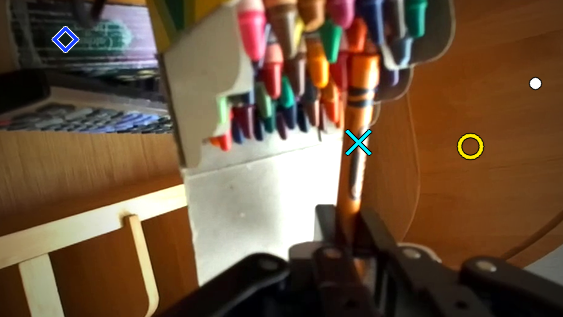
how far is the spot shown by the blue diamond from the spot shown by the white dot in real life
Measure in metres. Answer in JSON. {"answer_m": 0.457}
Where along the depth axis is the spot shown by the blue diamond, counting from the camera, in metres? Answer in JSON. {"answer_m": 0.156}
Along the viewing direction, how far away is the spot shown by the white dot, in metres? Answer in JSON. {"answer_m": 0.469}
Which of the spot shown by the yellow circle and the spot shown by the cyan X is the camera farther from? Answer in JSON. {"answer": "spot shown by the yellow circle"}
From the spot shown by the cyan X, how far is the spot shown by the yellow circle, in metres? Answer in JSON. {"answer_m": 0.419}
